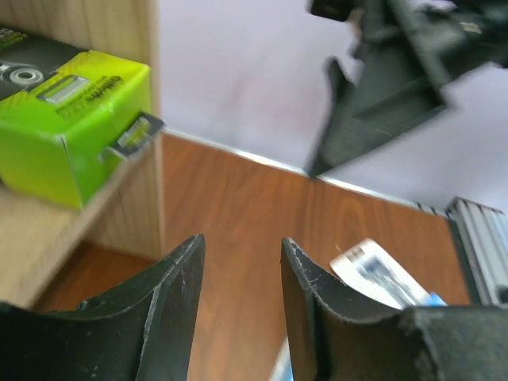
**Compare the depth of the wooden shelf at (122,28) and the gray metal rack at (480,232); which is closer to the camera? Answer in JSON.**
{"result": "wooden shelf"}

